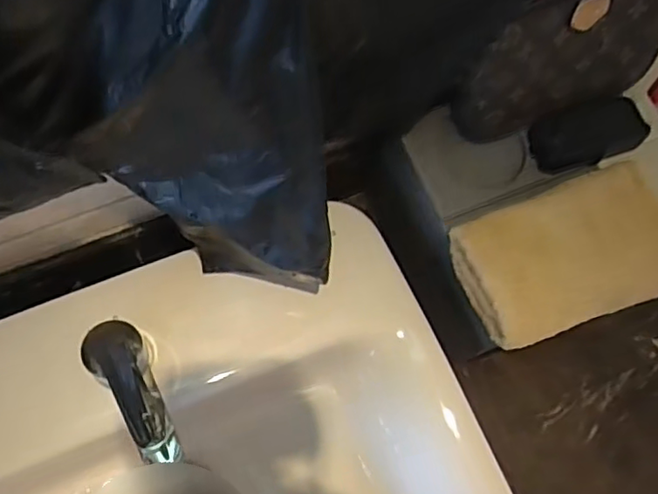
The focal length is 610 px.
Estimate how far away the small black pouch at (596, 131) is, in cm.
58.4
